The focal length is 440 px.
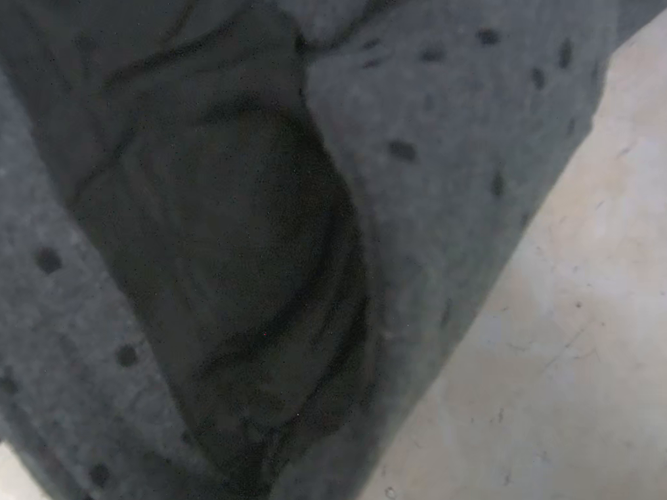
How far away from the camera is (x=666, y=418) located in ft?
0.56

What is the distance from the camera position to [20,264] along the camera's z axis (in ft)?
0.21

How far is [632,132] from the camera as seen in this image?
191 millimetres

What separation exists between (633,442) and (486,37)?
13.5 centimetres

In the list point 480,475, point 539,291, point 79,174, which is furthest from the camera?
point 539,291

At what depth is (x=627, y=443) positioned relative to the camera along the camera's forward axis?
0.16 metres

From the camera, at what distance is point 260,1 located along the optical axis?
0.288 ft

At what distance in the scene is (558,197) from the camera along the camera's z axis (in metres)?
0.18

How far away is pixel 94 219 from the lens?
0.07 m

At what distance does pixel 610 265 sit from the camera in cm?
17.6

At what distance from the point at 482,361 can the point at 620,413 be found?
0.157 ft

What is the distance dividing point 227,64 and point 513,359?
12.2 cm

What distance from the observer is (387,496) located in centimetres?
13.3

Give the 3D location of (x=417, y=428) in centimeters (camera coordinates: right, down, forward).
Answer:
(2.4, 5.1, 14.1)

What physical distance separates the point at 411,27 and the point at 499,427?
0.11 meters

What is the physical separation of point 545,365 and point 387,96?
0.379 ft

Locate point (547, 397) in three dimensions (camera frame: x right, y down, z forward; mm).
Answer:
(64, 45, 158)

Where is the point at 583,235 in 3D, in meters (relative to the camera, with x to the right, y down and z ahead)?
(0.078, -0.003, 0.176)

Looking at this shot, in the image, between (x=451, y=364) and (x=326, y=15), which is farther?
(x=451, y=364)

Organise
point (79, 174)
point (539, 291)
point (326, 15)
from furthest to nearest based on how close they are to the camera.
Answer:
point (539, 291) → point (326, 15) → point (79, 174)

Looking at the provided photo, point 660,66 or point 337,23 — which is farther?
point 660,66

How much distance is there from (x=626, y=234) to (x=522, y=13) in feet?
0.35
